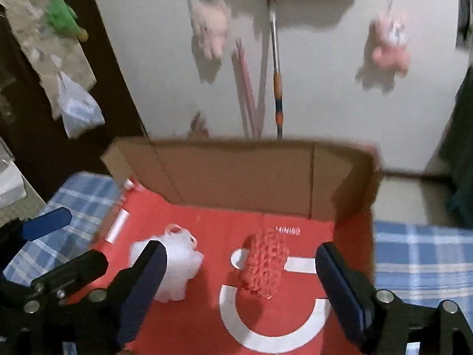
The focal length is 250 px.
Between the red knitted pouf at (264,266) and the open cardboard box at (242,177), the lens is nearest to the red knitted pouf.
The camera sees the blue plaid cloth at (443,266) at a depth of 24 centimeters.
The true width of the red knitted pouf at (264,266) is 5 centimeters.
